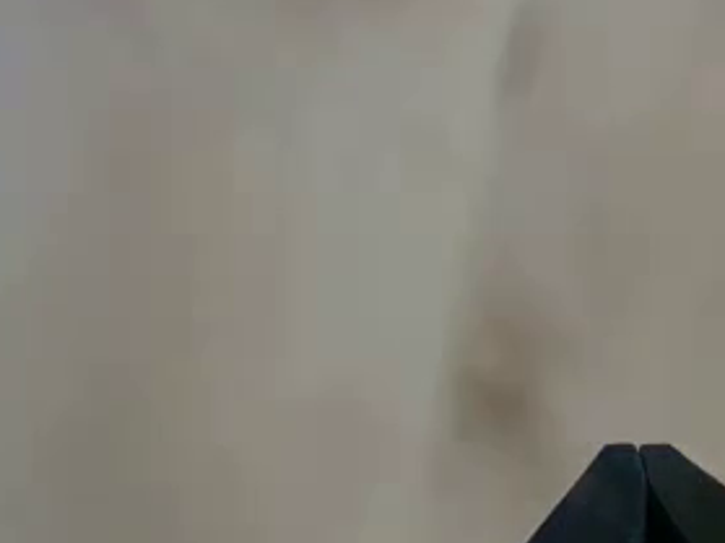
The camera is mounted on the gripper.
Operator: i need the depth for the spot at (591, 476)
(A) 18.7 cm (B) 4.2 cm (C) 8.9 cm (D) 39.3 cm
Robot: (C) 8.9 cm
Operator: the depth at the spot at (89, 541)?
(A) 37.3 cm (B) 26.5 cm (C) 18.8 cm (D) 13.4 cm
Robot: (B) 26.5 cm
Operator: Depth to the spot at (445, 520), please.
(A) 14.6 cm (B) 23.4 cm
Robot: (B) 23.4 cm
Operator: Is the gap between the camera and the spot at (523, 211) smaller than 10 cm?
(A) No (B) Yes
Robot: (A) No
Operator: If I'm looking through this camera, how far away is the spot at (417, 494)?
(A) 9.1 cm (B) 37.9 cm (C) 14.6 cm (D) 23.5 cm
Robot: (D) 23.5 cm
